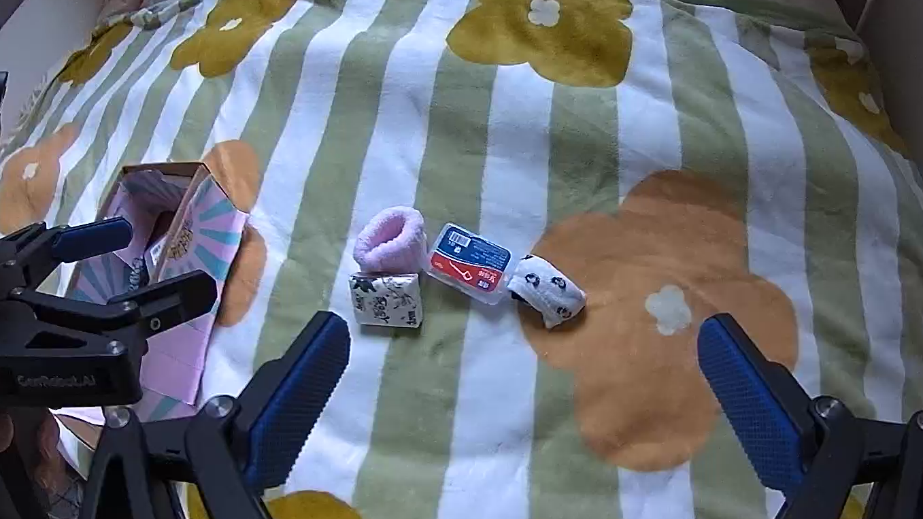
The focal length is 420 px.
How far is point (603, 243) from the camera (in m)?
0.395
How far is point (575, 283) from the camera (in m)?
0.382
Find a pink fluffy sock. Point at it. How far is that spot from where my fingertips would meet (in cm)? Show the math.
Where the fingertips would meet: at (523, 313), depth ≈ 12.9 cm
Pink fluffy sock: at (388, 243), depth ≈ 35.4 cm
Ahead = object depth − fingertip depth = 35.4 − 12.9 = 22.5 cm
Right of the fingertips ≈ -11.7 cm
Down from the fingertips ≈ 0.3 cm
Distance = √(ahead² + right² + down²) = √(22.5² + (-11.7)² + 0.3²) = 25.4 cm
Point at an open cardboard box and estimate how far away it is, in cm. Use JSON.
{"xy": [173, 238], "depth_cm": 29.0}
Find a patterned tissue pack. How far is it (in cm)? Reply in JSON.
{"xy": [387, 300], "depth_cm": 34.6}
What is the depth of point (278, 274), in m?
0.382
